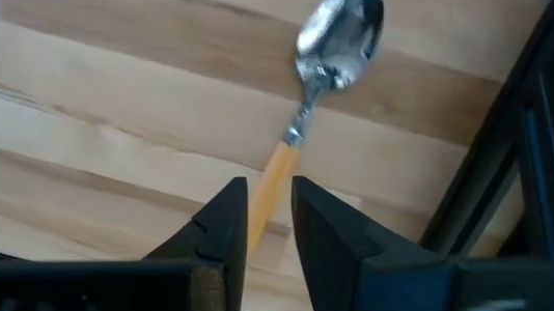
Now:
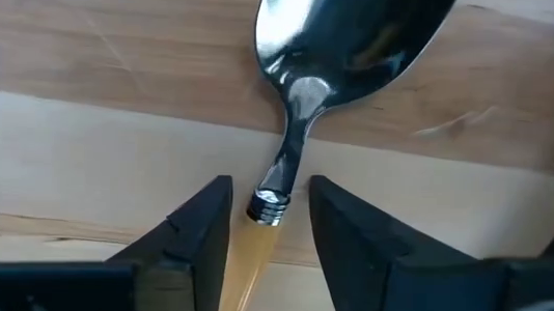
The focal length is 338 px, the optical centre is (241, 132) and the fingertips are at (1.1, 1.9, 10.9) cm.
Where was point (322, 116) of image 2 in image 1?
[322, 95]
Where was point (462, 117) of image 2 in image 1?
[392, 104]
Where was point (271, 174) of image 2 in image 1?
[296, 119]
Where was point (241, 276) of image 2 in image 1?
[272, 185]
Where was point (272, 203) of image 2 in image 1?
[295, 133]
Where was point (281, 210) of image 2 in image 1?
[299, 138]
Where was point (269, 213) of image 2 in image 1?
[293, 138]
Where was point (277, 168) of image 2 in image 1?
[300, 118]
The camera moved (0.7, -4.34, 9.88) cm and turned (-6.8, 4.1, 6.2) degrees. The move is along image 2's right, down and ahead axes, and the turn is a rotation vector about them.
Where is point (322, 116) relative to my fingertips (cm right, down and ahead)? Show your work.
Match in image 1: (322, 95)
Lens distortion: small
Without the rotation = (322, 95) rotated by (6.8, -4.1, -6.2) degrees = (292, 47)
Disparity in y = 47 − 116 = -69 px
Pixels from centre = 47 − 132 = -85 px
Depth = (focal length × move down − pixels from centre × move ahead) ÷ disparity = (338 × (-4.34) − (-85) × 9.88) ÷ (-69) = (-1466.92 − (-839.8)) ÷ (-69) = -627.12 ÷ (-69) = 9.1 cm
Right of the camera = (x − centre x) × depth ÷ focal length = (322 − 241) × 9.1 ÷ 338 = 2.2 cm
Down from the camera = (y − centre y) × depth ÷ focal length = (116 − 132) × 9.1 ÷ 338 = -0.4 cm
Offset = (right, down, depth) − fingertips = (2.2, -0.4, 9.1) − (1.1, 1.9, 10.9) = (1.1, -2.3, -1.8) cm
Between the fingers? no
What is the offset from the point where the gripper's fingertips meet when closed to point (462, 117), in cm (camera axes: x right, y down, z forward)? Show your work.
Match in image 1: (392, 104)
Lens distortion: small
Without the rotation = (392, 104) rotated by (6.8, -4.1, -6.2) degrees = (361, 50)
Disparity in x = 361 − 462 = -101 px
Pixels from centre = 361 − 241 = 120 px
Depth = (focal length × move right − pixels from centre × move ahead) ÷ disparity = (338 × 0.7 − 120 × 9.88) ÷ (-101) = (236.6 − 1185.6) ÷ (-101) = -949 ÷ (-101) = 9.4 cm
Right of the camera = (x − centre x) × depth ÷ focal length = (462 − 241) × 9.4 ÷ 338 = 6.1 cm
Down from the camera = (y − centre y) × depth ÷ focal length = (117 − 132) × 9.4 ÷ 338 = -0.4 cm
Offset = (right, down, depth) − fingertips = (6.1, -0.4, 9.4) − (1.1, 1.9, 10.9) = (5.0, -2.3, -1.5) cm
Between the fingers? no
